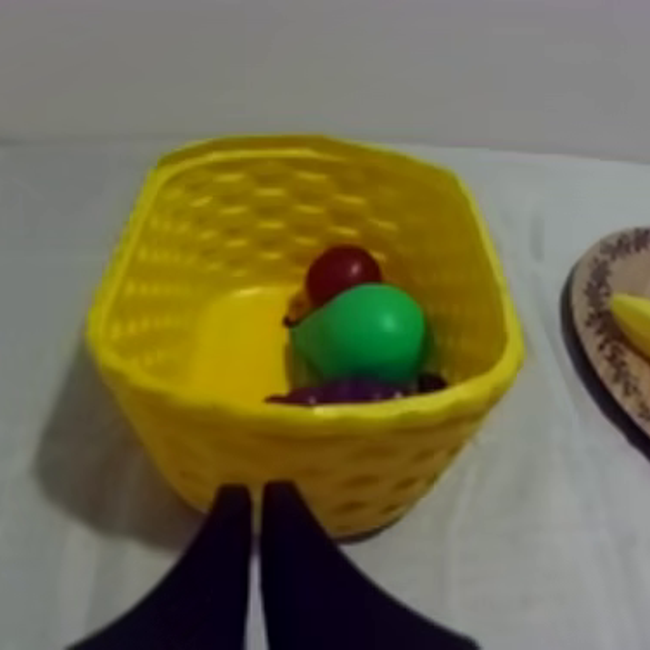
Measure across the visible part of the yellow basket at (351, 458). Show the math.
True size ≈ 18.2 cm
Edge pixels: (95, 292), (518, 371)
Size in pixels = √((518 − 95)² + (371 − 292)²) = 430 px
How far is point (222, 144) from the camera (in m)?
0.40
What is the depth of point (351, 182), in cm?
40.5
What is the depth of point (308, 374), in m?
0.37
